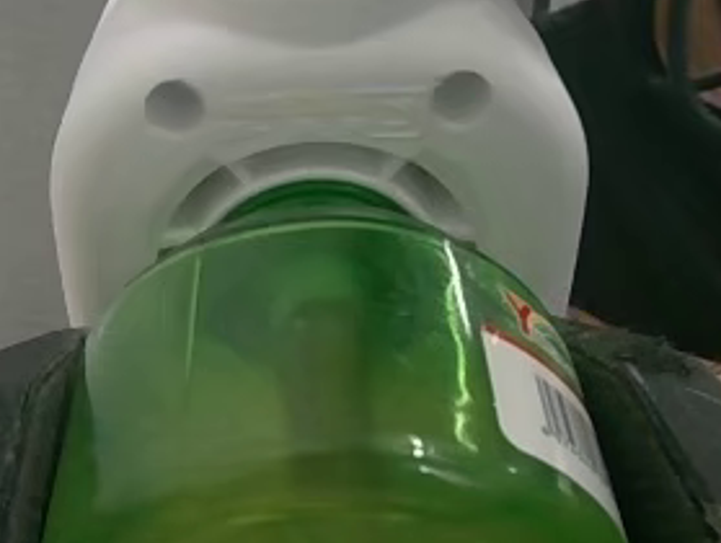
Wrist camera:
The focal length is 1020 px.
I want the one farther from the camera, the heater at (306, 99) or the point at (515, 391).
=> heater at (306, 99)
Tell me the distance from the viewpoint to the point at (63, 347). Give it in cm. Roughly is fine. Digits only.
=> 8
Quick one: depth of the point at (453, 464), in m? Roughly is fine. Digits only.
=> 0.07
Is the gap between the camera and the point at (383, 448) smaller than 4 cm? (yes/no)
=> no
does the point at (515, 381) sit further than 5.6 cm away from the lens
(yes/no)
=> yes
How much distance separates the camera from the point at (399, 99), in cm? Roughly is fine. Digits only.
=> 10
